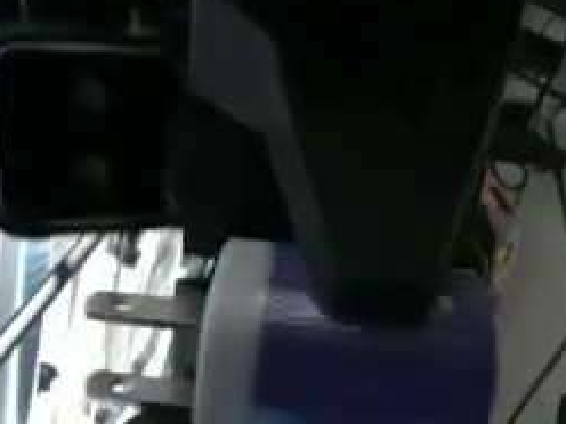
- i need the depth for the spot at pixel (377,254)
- The depth is 8 cm.
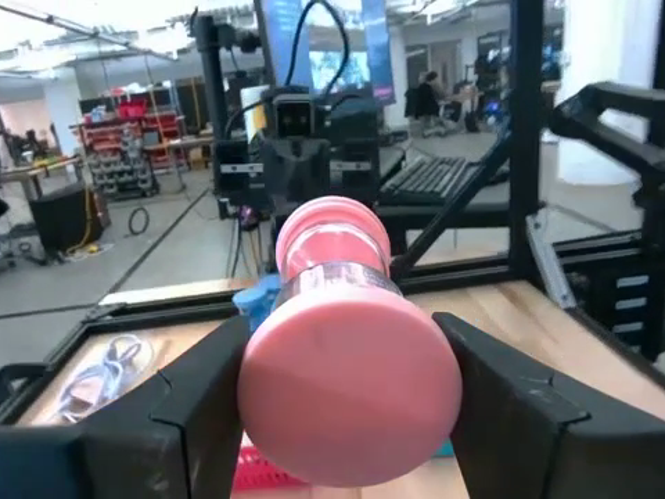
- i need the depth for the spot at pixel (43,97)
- The depth is 462 cm.
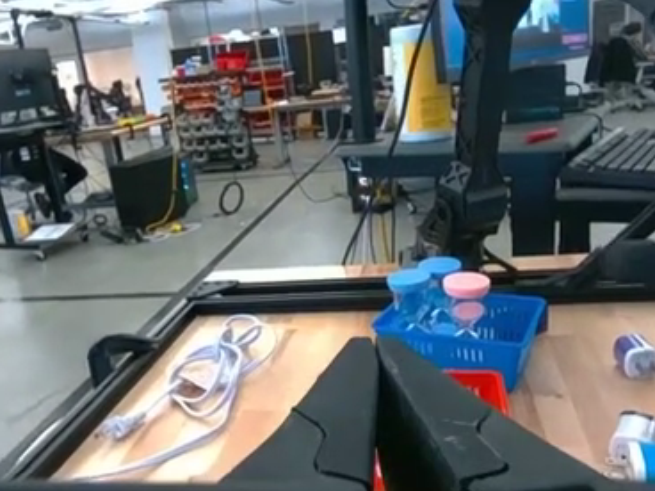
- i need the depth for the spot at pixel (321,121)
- The depth is 585 cm.
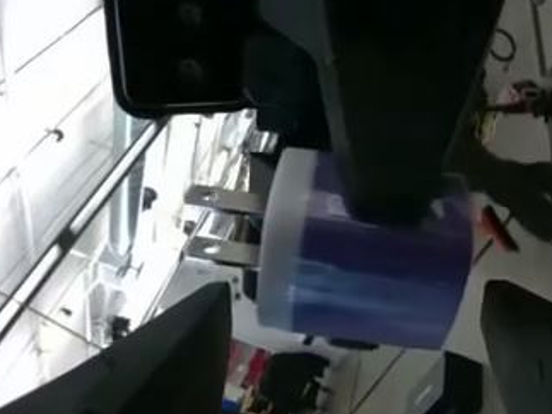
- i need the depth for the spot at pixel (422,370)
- The depth is 370 cm.
